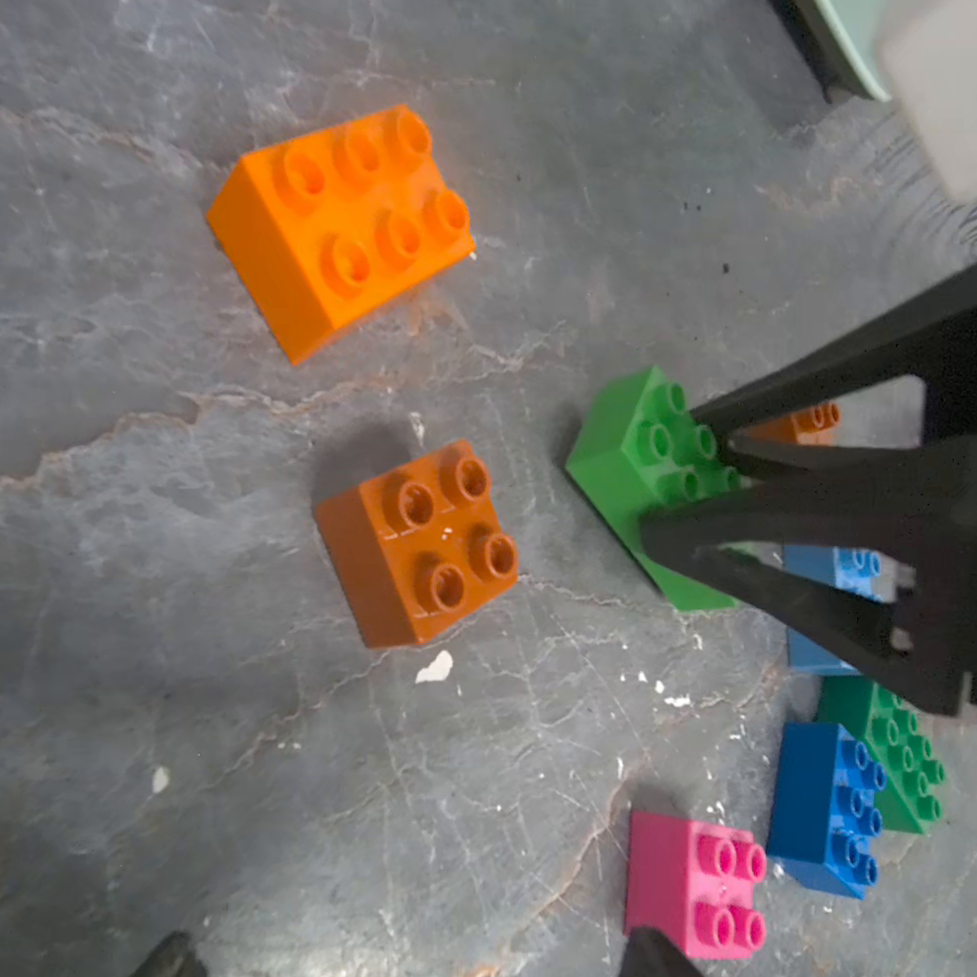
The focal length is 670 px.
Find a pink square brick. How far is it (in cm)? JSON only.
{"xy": [697, 864], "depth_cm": 17.3}
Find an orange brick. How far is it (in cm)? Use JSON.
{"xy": [340, 220], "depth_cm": 13.1}
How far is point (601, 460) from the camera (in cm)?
17.6
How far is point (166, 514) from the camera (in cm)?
12.2
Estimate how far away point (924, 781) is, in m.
0.26
